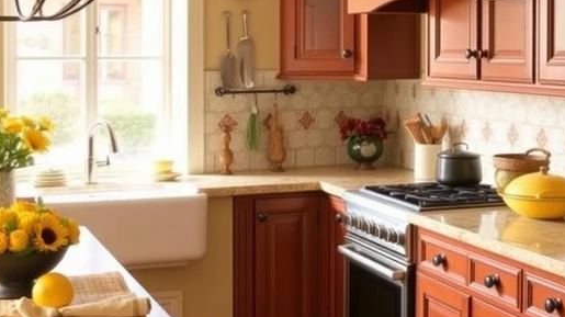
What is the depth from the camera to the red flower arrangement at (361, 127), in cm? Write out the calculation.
Opposite edges: (337, 127), (387, 127)
Physical size across the line of sight ~ 25.4 cm
Size in pixels = 387 - 337 = 50 px
Focal length ~ 1010 px
Depth = focal length * physical size / size in pixels = 1010 * 25.4 / 50 = 513.1 cm
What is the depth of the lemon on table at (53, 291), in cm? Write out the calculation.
Opposite edges: (31, 291), (74, 291)
Physical size across the line of sight ~ 9.7 cm
Size in pixels = 74 - 31 = 43 px
Depth = focal length * physical size / size in pixels = 1010 * 9.7 / 43 = 227.8 cm
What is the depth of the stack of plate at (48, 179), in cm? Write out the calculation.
Opposite edges: (34, 180), (66, 177)
Physical size across the line of sight ~ 14.9 cm
Size in pixels = sqrt((66 - 34)**2 + (180 - 177)**2) = 32 px
Depth = focal length * physical size / size in pixels = 1010 * 14.9 / 32 = 470.3 cm
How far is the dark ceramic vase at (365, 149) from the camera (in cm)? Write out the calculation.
Opposite edges: (346, 148), (383, 148)
Physical size across the line of sight ~ 18.7 cm
Size in pixels = 383 - 346 = 37 px
Depth = focal length * physical size / size in pixels = 1010 * 18.7 / 37 = 510.5 cm
